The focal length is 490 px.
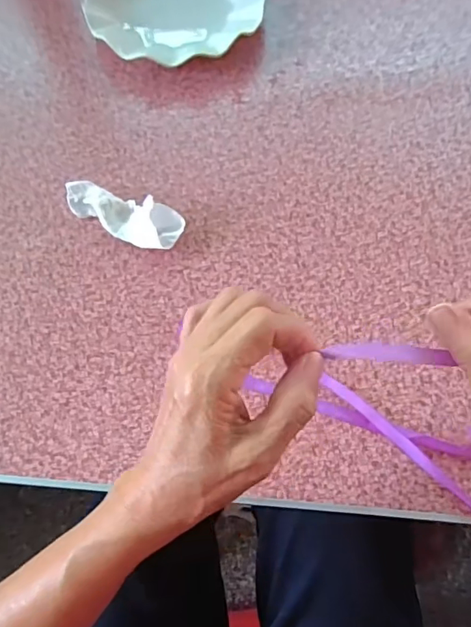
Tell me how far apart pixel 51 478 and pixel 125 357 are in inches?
4.28

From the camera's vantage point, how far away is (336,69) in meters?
0.52

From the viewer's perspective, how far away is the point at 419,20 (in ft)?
1.80

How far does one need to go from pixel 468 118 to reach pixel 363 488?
0.37 m

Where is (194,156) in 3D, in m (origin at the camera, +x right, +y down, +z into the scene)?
(-0.038, -0.145, 0.481)

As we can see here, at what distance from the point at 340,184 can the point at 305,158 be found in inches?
1.68

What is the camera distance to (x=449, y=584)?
962 millimetres

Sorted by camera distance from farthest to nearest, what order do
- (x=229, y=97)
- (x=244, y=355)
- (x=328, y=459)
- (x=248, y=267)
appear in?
(x=229, y=97) > (x=248, y=267) > (x=328, y=459) > (x=244, y=355)

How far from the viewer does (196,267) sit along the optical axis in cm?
43.3

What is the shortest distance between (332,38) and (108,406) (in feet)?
1.43

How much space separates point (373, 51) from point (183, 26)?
0.20 metres

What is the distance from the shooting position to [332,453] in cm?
36.4

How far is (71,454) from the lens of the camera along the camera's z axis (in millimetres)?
366

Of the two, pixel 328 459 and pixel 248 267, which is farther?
pixel 248 267

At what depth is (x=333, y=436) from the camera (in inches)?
14.54

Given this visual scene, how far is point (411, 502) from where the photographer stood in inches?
13.66

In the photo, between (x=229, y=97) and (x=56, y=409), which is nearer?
(x=56, y=409)

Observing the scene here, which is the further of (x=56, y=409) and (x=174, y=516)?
(x=56, y=409)

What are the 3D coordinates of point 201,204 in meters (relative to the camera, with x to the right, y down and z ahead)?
(-0.031, -0.097, 0.459)

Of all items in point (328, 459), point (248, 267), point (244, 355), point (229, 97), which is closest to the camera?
point (244, 355)

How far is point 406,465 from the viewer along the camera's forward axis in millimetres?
358

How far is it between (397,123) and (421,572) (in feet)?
2.96

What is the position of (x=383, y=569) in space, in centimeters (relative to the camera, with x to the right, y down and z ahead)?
(12.8, 22.3, 41.1)
